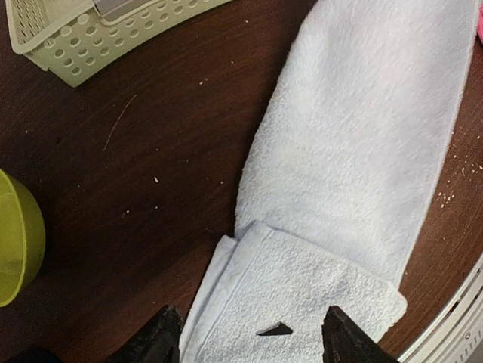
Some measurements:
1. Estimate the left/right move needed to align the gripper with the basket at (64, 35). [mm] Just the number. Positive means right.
-129
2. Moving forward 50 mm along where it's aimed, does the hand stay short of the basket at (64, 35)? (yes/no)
yes
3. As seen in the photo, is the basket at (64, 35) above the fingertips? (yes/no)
yes
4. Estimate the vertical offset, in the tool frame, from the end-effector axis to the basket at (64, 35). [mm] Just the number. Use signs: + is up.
133
